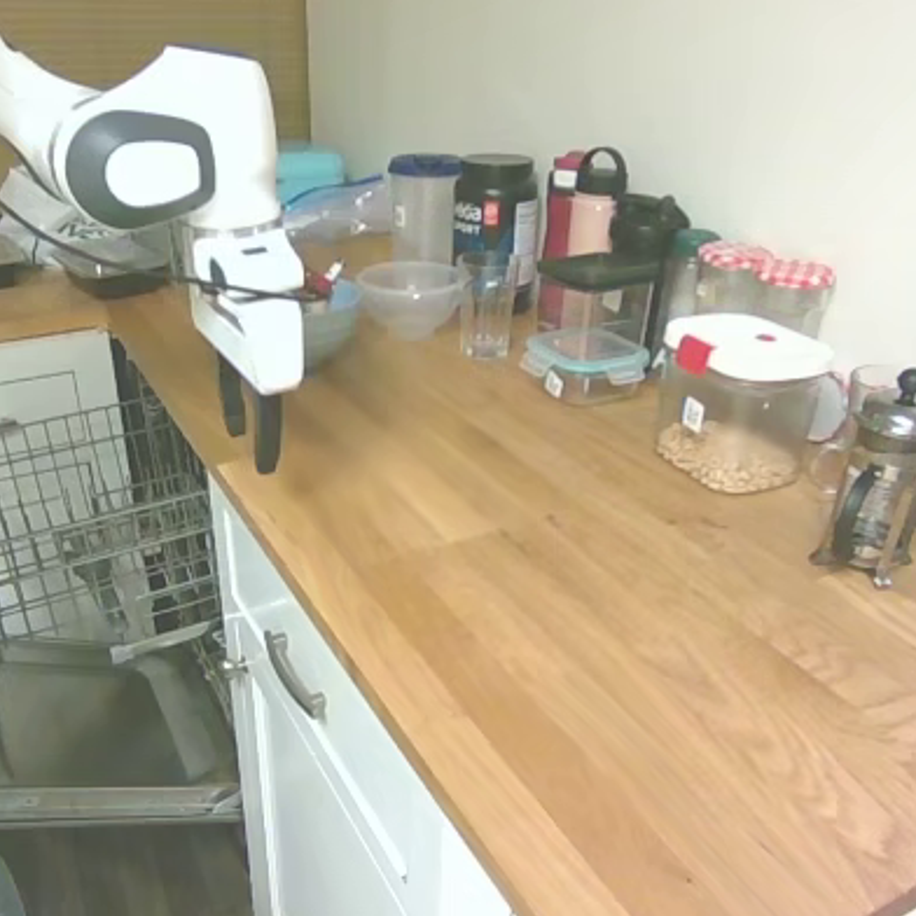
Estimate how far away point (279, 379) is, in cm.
74.6
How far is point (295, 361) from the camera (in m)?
0.745
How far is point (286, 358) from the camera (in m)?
0.741
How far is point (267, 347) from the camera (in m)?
0.730
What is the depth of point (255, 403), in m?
0.797
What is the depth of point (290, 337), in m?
0.736
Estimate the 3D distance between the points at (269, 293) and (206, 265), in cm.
5.9
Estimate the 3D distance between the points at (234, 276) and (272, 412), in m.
0.139
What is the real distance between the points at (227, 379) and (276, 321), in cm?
16.7
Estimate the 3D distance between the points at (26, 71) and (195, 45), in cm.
14.1
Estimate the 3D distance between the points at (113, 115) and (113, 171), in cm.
3.8
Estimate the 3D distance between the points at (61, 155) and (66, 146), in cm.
1.0
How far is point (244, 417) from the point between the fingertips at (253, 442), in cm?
4.2
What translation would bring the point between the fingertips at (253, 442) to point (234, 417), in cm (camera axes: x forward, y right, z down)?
2.4, -2.2, -2.7
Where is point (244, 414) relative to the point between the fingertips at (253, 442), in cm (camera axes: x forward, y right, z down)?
2.8, -1.3, -2.9
